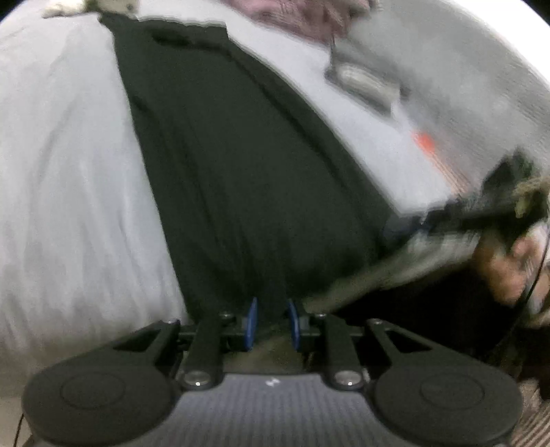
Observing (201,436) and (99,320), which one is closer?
(201,436)

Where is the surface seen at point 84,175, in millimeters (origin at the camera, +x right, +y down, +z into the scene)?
(-117, -42, 125)

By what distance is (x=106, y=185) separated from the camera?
0.131m

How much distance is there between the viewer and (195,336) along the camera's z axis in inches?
3.37

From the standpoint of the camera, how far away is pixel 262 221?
0.576 feet

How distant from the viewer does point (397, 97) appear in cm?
53.1

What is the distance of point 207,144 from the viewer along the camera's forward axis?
0.191 metres

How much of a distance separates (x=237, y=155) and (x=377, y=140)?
0.327 m

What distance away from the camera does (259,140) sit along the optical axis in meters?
0.227

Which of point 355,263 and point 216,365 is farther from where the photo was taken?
point 355,263

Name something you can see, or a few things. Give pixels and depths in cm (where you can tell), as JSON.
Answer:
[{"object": "pink blanket", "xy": [292, 17]}, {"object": "black garment", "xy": [240, 164], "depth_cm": 19.7}, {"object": "white plush toy", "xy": [85, 3]}, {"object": "grey bed", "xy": [62, 178], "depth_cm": 11.7}]

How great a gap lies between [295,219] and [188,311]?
0.103 metres

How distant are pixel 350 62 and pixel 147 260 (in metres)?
0.619

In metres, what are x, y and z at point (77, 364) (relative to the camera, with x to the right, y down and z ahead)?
(-0.058, 0.036, 0.054)

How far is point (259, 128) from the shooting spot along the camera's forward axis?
0.239 meters

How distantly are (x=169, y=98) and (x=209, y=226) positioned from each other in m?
0.146

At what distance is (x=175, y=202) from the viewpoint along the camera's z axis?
0.150 meters
